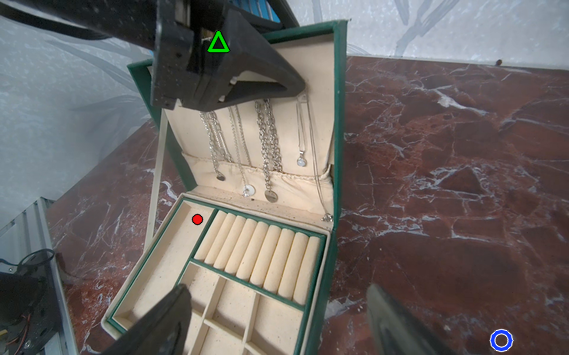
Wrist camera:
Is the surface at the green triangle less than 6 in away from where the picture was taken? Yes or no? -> Yes
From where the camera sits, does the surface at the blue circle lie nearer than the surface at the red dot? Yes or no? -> Yes
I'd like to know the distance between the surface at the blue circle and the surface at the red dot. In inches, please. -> Taking depth into account, the surface at the blue circle and the surface at the red dot are 13.6 in apart.
